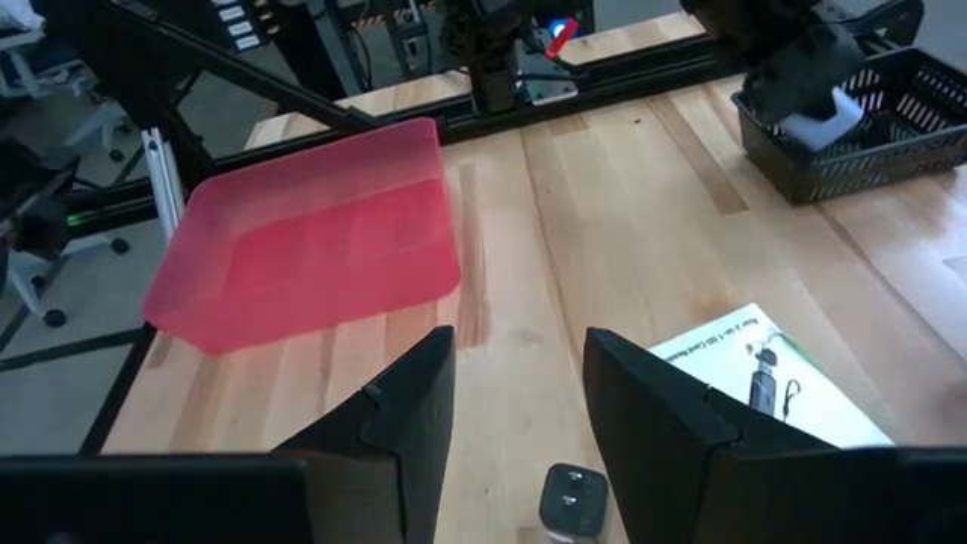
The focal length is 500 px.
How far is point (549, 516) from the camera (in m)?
0.241
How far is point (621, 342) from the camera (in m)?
0.098
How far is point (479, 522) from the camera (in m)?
0.283
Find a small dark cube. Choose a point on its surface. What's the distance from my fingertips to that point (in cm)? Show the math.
Where the fingertips would meet: pixel (528, 353), depth ≈ 10.9 cm
Small dark cube: pixel (571, 499), depth ≈ 24.3 cm
Ahead = object depth − fingertip depth = 24.3 − 10.9 = 13.4 cm
Right of the fingertips ≈ 3.5 cm
Down from the fingertips ≈ 9.5 cm
Straight-line distance = √(ahead² + right² + down²) = √(13.4² + 3.5² + 9.5²) = 16.8 cm
